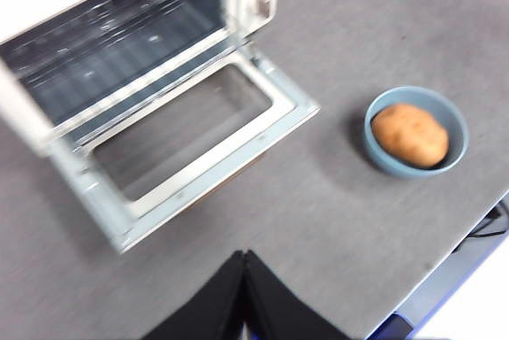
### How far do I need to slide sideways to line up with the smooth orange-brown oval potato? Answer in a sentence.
To line the gripper up with the smooth orange-brown oval potato, it needs to move 7.6 inches to the right.

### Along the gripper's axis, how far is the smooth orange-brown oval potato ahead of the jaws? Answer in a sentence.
The remaining forward travel before the fingers are even with the smooth orange-brown oval potato is 14.5 inches.

